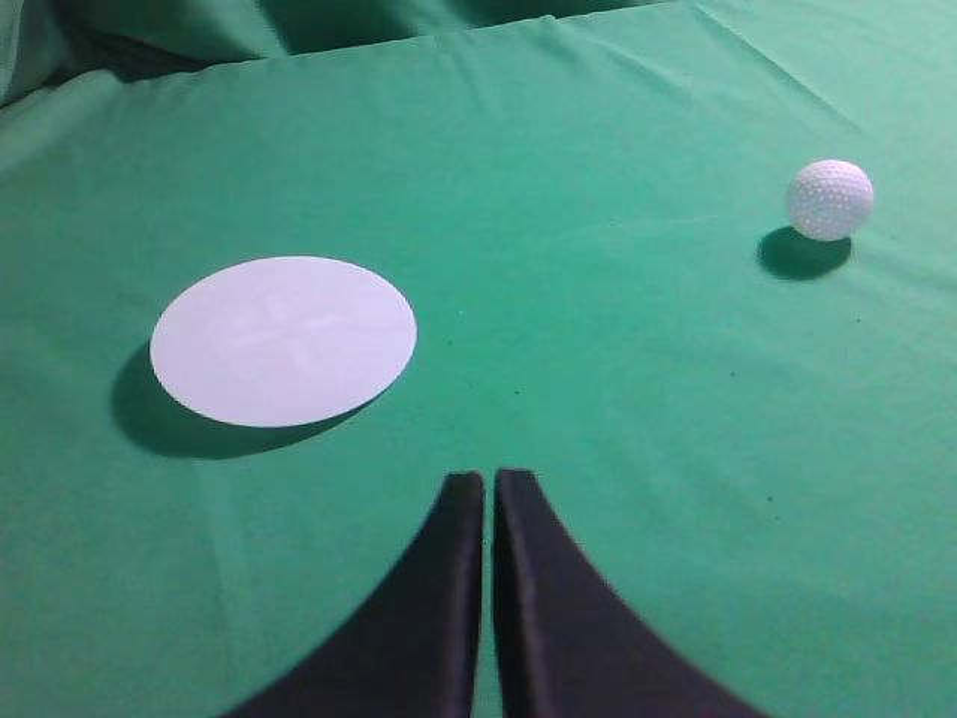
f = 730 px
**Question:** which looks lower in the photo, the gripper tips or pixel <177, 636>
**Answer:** Pixel <177, 636>.

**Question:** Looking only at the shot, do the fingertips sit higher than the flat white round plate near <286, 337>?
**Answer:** No.

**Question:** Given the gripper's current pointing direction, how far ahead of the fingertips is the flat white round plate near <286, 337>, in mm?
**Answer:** 220 mm.

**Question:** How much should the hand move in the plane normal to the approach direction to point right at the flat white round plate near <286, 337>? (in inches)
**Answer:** 3.7 in left, 2.1 in down.

